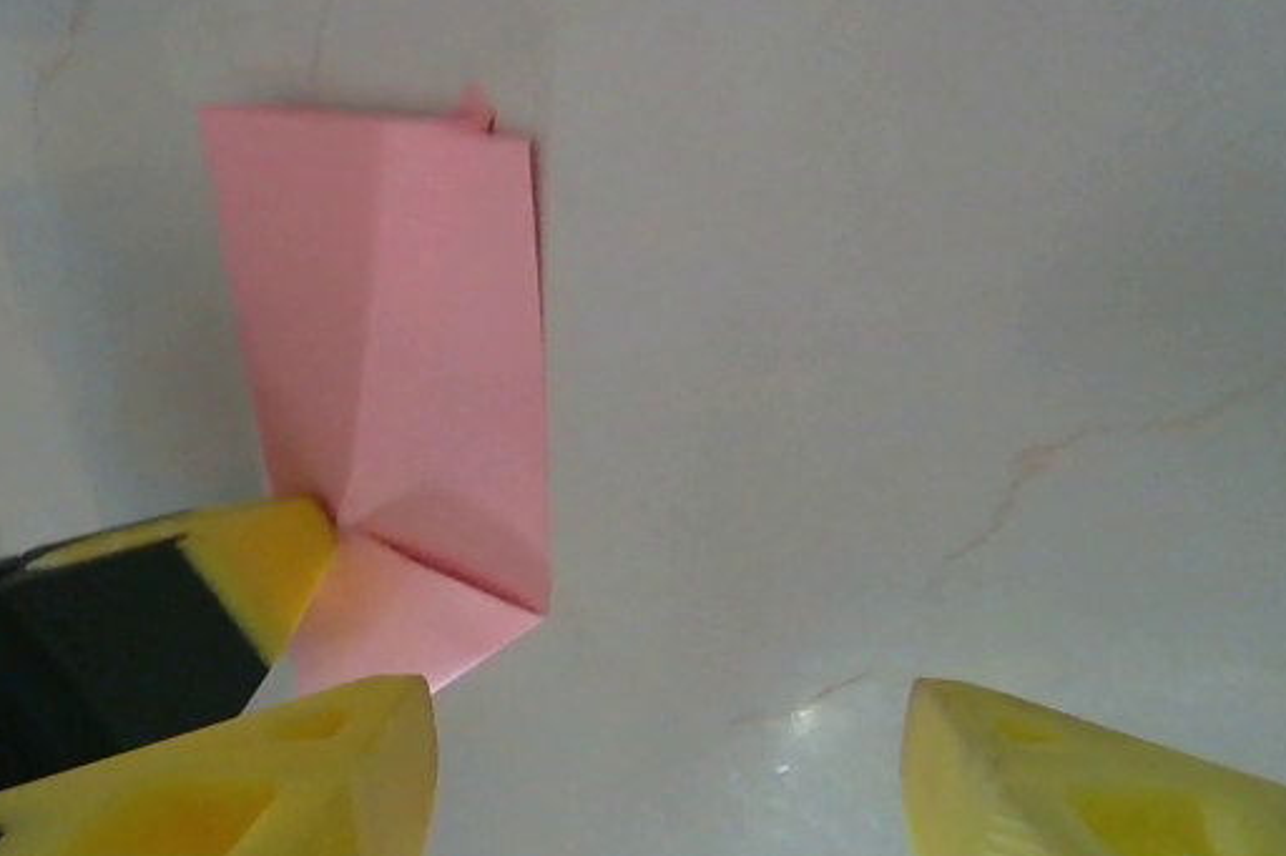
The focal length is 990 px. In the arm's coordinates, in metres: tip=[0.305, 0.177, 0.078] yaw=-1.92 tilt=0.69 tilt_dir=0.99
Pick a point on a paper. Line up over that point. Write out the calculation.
Paper: at (378, 234)
Where the gripper would land: (954, 492)
Offset right in the picture ≈ -0.133 m
Offset up in the picture ≈ 0.022 m
Picture right, in the arm's axes = (cos(yaw), sin(yaw)) = (cos(-1.92), sin(-1.92)) = (-0.342, -0.940)
Picture up, in the arm's axes = (-sin(yaw), cos(yaw)) = (0.940, -0.342)
Move = offset right × picture right + offset up × picture up = -0.133 × (-0.342, -0.940) + 0.022 × (0.940, -0.342) = (0.066, 0.117) m
Goal = tip + move = (0.305, 0.177) + (0.066, 0.117) = (0.371, 0.294) m
Length of the move = √(0.066² + 0.117²) = 0.134 m
Lined up before the move (within 0.02 m)? 0.134 ≥ 0.02, so no
